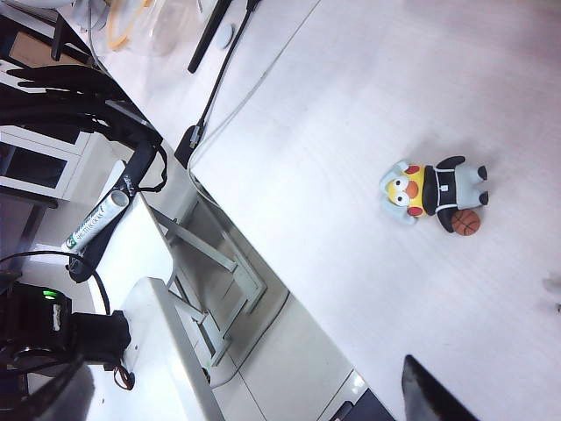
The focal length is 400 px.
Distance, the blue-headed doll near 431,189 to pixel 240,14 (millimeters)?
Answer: 378 millimetres
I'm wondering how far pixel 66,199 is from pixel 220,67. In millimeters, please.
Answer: 3468 millimetres
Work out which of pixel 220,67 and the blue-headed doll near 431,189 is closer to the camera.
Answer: the blue-headed doll near 431,189
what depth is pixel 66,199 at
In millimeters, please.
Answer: 3460 millimetres
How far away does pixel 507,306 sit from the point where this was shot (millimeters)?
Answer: 219 millimetres
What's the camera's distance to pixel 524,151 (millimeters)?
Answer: 231 millimetres
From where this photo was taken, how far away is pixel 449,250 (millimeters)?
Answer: 248 millimetres
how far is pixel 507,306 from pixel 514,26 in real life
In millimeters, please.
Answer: 173 millimetres
